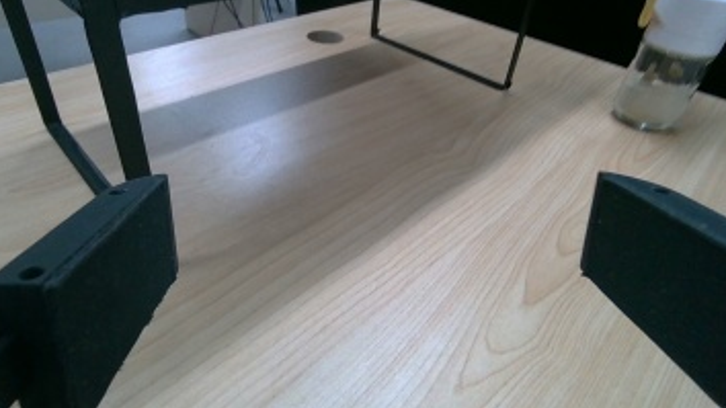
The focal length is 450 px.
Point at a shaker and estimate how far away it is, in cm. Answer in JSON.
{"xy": [677, 58], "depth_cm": 39.6}
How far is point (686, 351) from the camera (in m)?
0.072
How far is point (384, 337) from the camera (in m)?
0.232
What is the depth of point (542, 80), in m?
0.533
